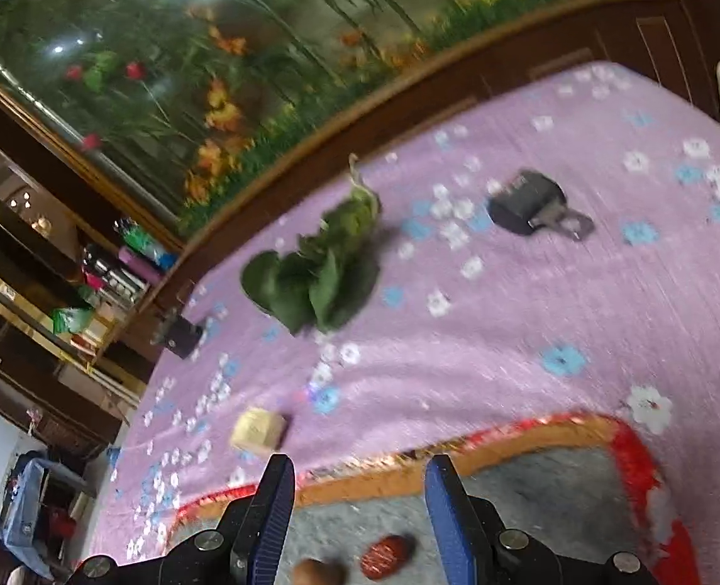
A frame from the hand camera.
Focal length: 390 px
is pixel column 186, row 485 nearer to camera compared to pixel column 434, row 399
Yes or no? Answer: No
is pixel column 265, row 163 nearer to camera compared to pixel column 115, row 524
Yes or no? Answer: No
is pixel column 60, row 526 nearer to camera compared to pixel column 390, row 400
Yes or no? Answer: No
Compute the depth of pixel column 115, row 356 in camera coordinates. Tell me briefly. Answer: That's 198.6 centimetres.
